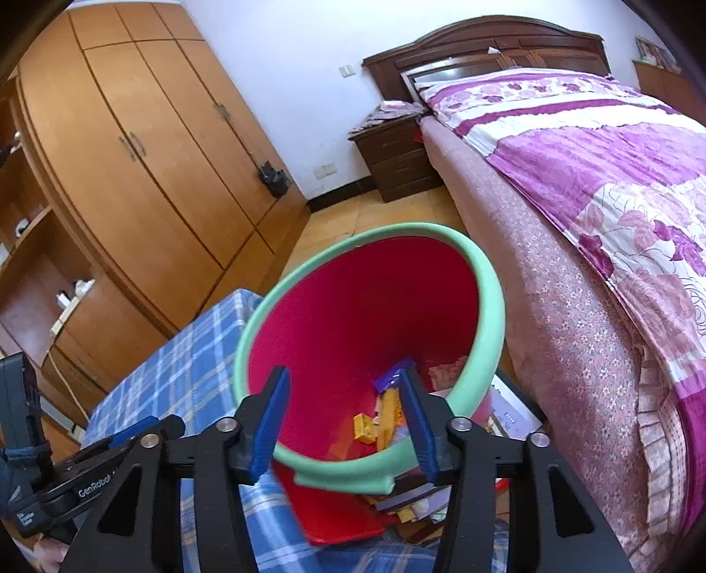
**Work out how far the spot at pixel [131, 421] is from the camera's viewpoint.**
That's 31.9cm.

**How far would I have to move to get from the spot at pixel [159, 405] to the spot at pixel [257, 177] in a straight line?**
Roughly 162.1cm in a straight line.

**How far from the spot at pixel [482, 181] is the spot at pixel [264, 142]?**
Around 172.9cm.

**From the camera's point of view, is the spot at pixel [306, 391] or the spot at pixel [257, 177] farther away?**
I'd go with the spot at pixel [257, 177].

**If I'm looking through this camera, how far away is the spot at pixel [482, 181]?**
Close to 56.5cm.

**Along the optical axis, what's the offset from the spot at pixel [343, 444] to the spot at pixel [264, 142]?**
Depth difference is 137.9cm.

